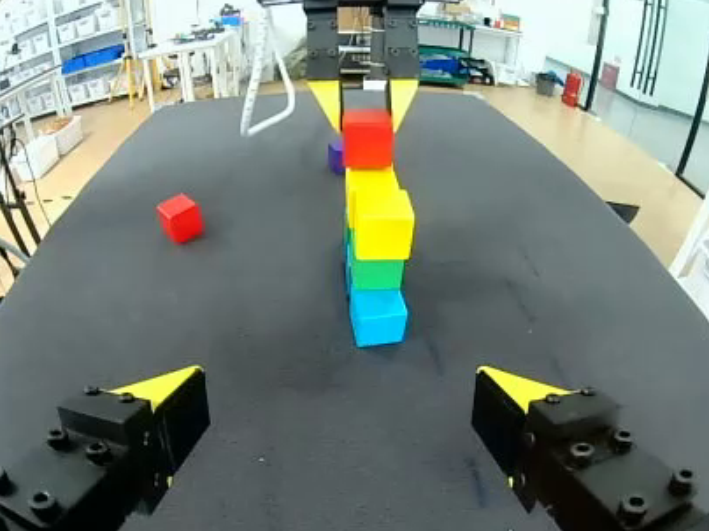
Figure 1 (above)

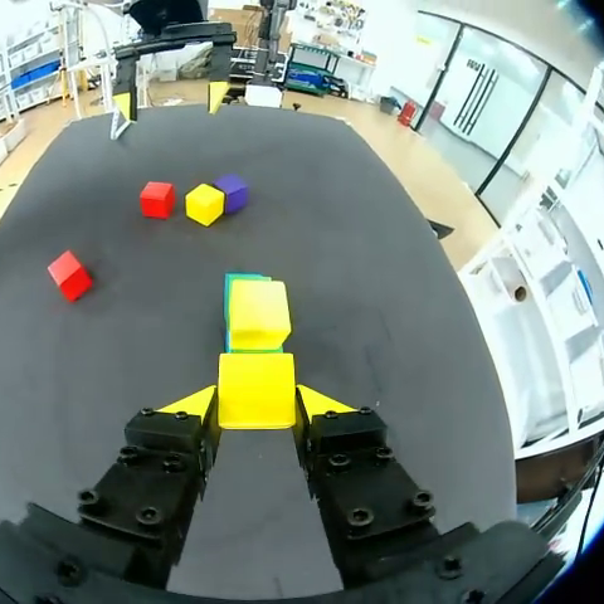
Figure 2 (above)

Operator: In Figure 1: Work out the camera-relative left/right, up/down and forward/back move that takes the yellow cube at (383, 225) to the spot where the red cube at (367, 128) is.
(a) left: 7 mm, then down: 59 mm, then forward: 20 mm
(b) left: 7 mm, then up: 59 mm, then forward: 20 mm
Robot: b
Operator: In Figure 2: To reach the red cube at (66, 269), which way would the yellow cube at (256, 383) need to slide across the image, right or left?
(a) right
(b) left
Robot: b
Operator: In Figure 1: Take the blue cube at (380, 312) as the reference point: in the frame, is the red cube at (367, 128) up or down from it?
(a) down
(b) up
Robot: b
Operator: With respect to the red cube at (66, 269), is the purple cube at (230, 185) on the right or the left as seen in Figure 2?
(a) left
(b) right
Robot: b
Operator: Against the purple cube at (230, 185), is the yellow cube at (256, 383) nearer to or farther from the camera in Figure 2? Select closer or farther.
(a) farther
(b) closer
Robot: b
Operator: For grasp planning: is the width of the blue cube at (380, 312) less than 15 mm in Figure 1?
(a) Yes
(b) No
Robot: b
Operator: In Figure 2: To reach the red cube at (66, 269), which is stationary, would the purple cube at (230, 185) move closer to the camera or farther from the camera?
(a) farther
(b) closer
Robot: b
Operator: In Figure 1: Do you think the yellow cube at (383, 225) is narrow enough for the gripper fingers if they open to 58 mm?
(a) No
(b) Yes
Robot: b
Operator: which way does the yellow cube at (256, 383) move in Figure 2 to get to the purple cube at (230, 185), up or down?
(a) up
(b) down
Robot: a
